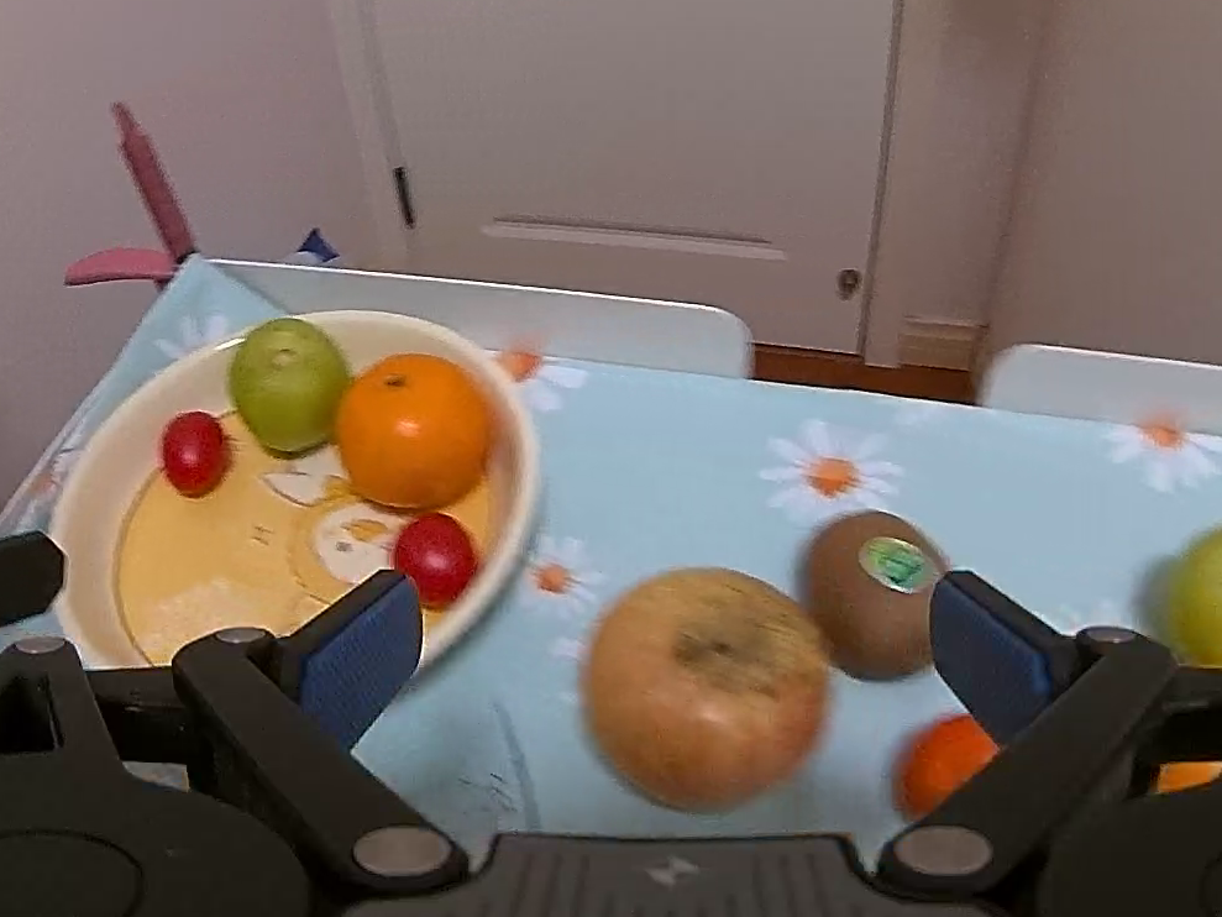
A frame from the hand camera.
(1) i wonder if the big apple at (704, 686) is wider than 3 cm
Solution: yes
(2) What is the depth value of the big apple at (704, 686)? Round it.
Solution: 9 in
